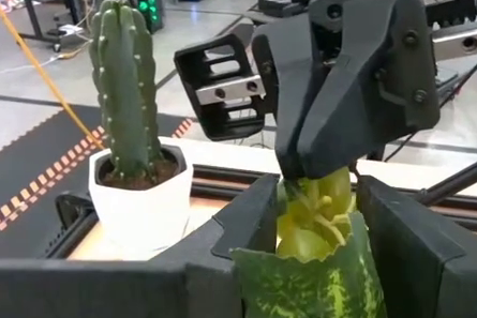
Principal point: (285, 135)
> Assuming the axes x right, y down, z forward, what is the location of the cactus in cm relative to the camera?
-17.1, -8.1, 36.3
